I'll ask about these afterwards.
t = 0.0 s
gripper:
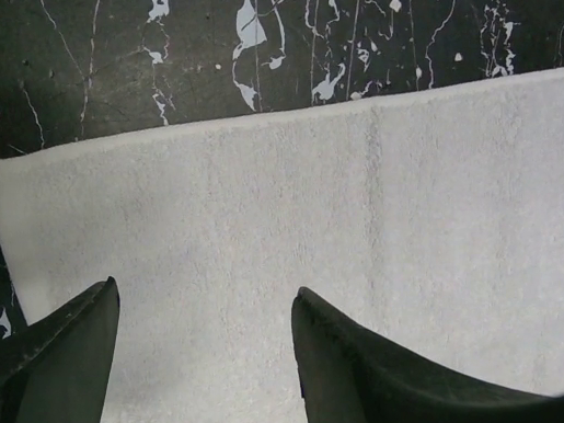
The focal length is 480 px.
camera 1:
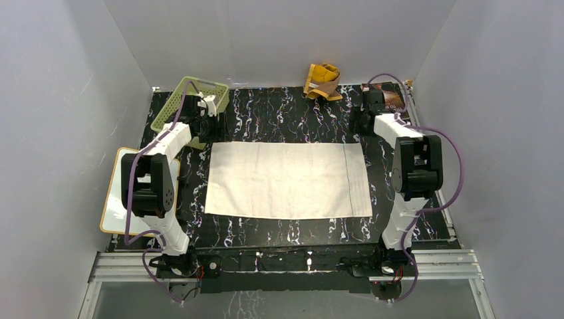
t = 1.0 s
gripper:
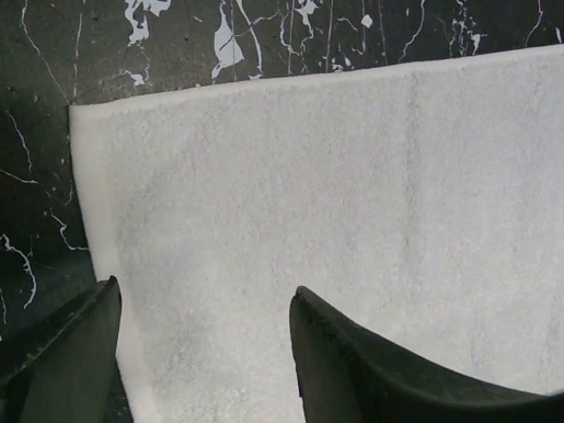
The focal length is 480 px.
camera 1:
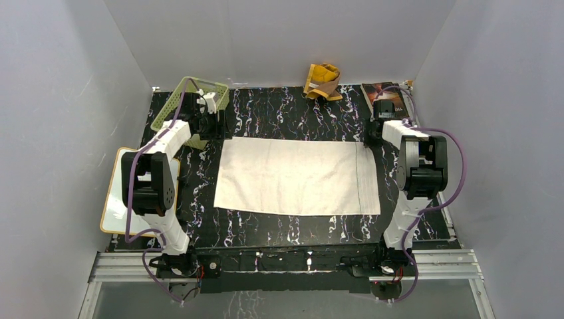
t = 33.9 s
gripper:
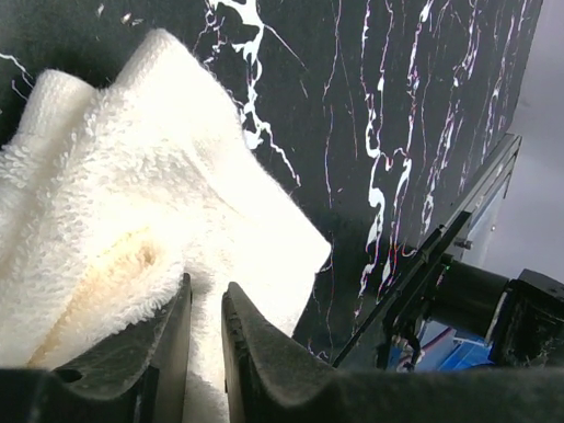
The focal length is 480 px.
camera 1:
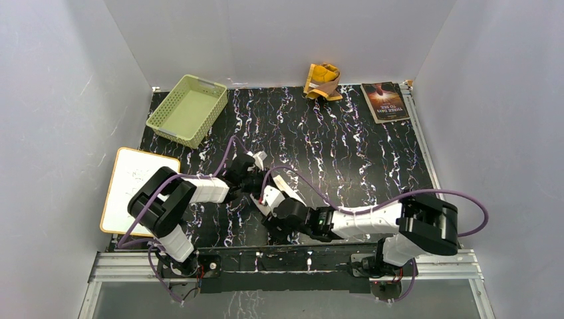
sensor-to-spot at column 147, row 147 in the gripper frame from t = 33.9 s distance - 3.8 inches
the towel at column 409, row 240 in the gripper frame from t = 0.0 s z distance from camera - 11.1 inches
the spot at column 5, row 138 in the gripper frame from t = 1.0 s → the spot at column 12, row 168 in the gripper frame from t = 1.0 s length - 0.5 inches
